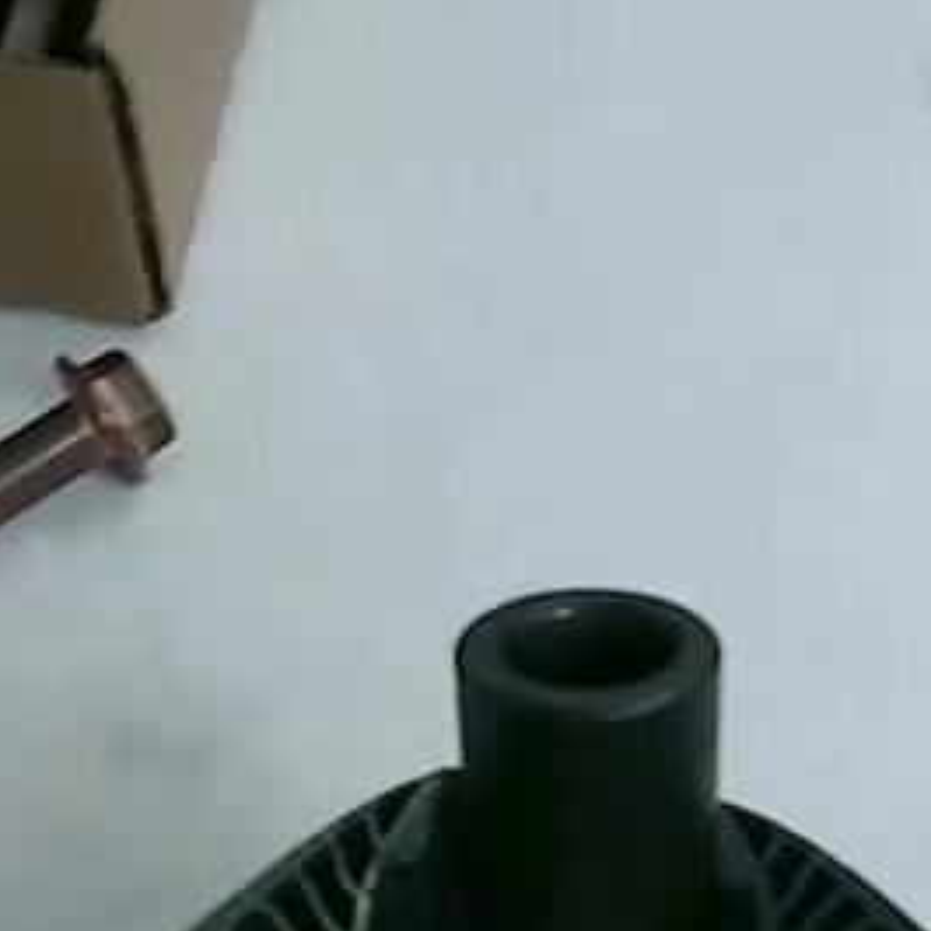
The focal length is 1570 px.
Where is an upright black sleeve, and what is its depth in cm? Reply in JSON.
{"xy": [589, 715], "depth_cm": 11.6}
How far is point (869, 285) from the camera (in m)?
0.262
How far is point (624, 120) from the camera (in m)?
0.273
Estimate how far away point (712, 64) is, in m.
0.280
